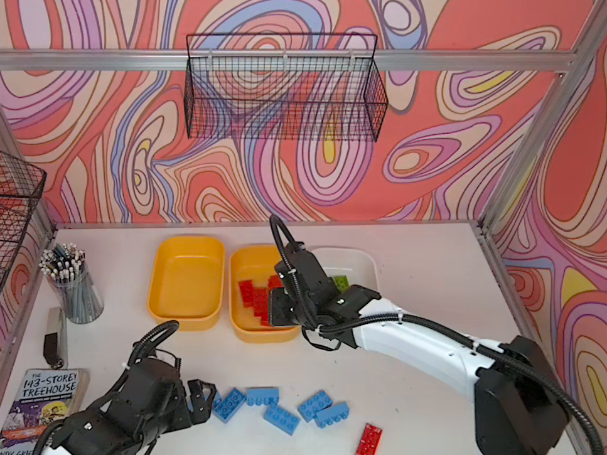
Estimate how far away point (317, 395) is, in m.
0.913
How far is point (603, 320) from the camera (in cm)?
87.4
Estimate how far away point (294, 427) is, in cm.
88.9
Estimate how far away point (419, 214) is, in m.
1.286
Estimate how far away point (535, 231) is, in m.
1.092
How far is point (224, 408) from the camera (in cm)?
89.2
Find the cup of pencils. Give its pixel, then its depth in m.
(64, 267), 0.915 m
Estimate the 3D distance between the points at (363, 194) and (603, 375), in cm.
65.0
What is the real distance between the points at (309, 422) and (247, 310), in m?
0.283
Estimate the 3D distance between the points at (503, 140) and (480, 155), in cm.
5.7
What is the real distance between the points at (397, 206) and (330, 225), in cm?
18.8
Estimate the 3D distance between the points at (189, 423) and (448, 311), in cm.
67.6
